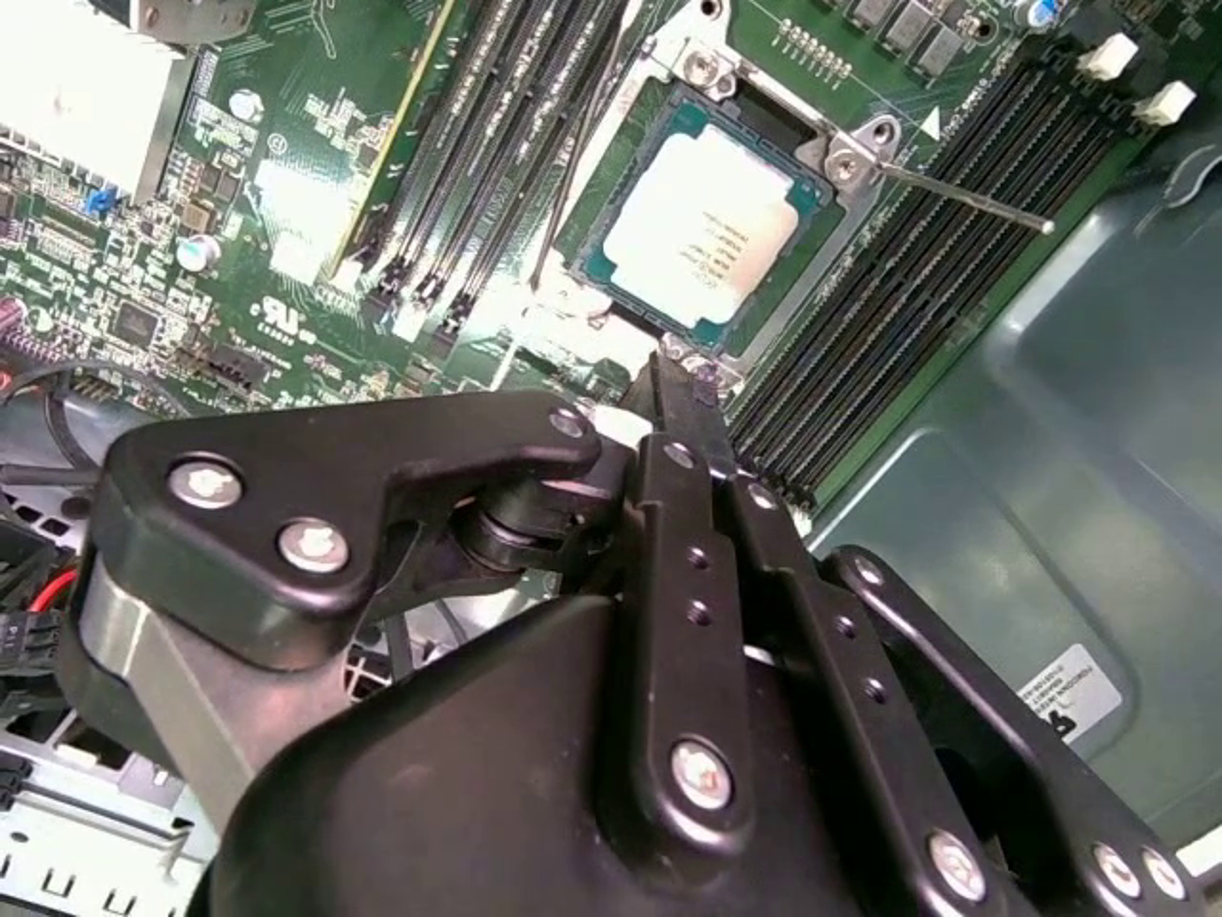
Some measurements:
To move the view from the cpu over to the thin locking lever, should the camera pan right or left?
=> right
Which direction, right or left, would you tug the thin locking lever to get it farther from the middle of the image?
=> right
